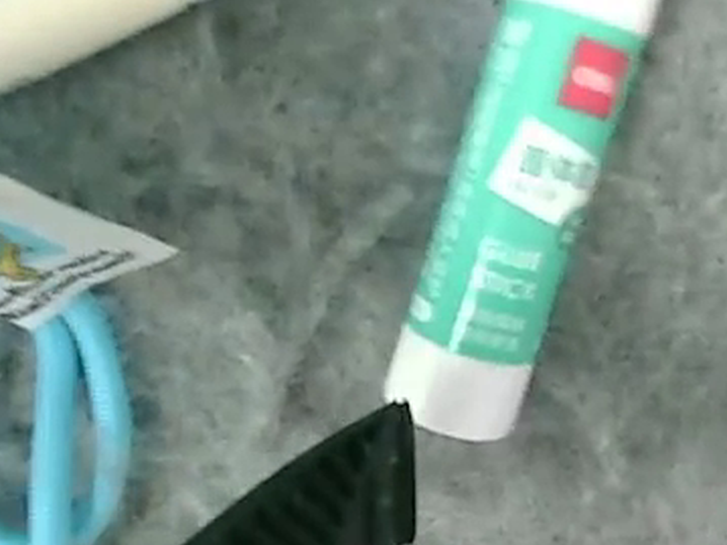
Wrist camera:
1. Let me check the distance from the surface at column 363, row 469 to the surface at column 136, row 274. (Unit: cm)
5.2cm
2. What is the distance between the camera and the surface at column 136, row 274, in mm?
146mm
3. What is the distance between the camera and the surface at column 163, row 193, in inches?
5.6in
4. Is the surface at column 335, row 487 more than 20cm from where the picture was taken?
No
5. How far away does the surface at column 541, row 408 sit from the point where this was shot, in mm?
145mm
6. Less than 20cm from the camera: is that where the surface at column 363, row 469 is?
Yes
